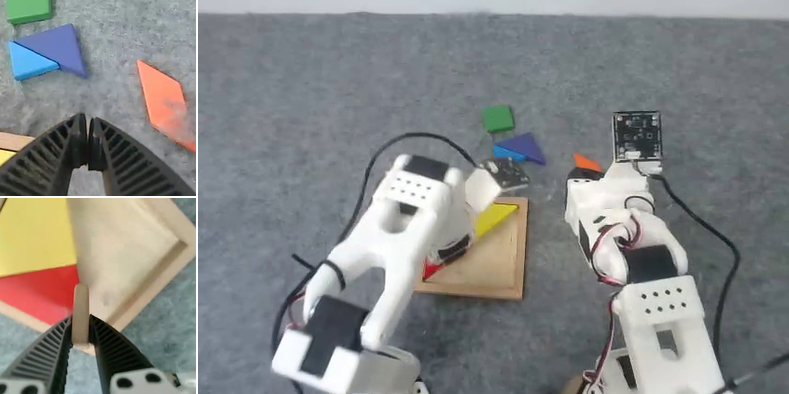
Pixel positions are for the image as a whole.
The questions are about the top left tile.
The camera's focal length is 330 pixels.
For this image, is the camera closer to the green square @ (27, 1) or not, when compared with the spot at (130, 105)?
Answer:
No.
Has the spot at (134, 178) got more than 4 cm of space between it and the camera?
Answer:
Yes.
